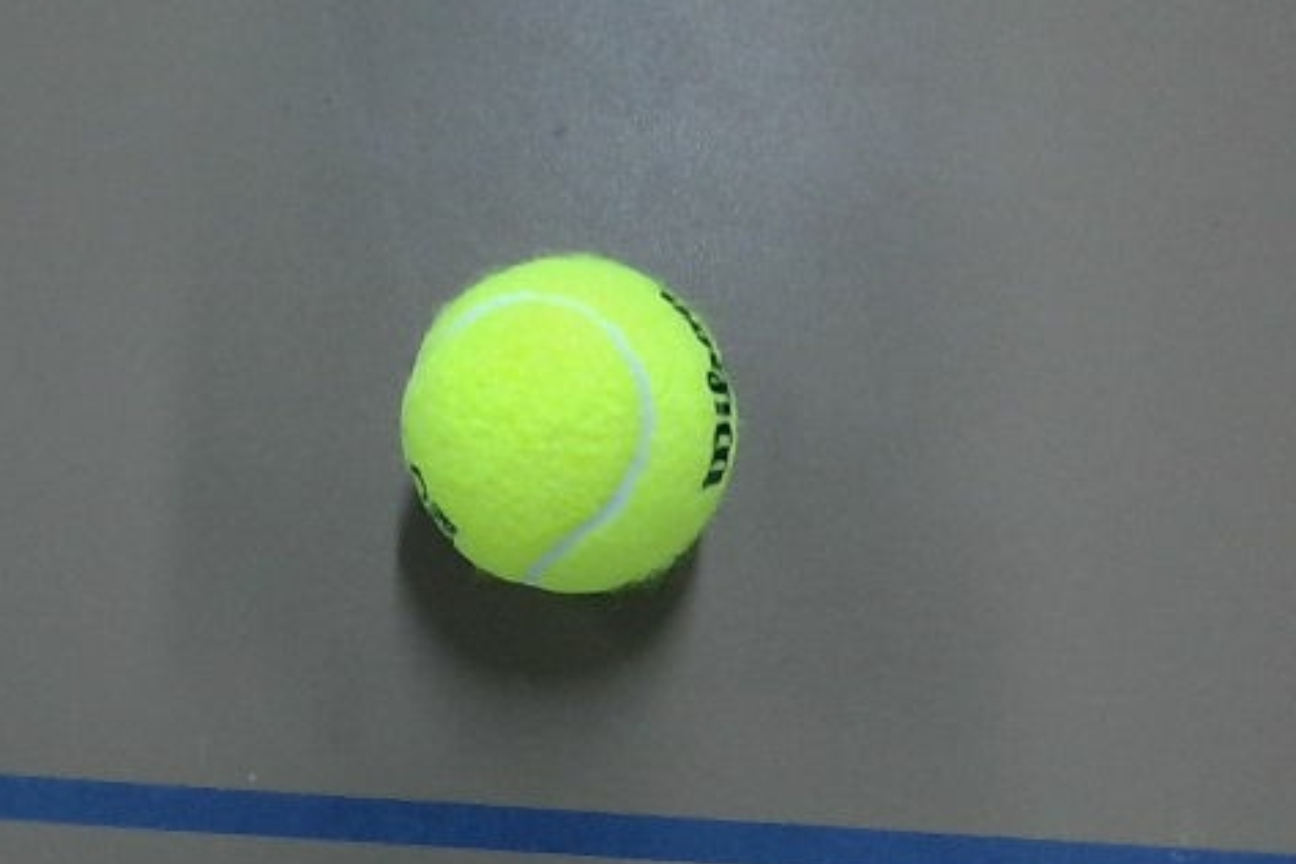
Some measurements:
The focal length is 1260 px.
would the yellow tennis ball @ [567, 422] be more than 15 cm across nope
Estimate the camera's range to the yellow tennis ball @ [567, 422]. 23.1 cm
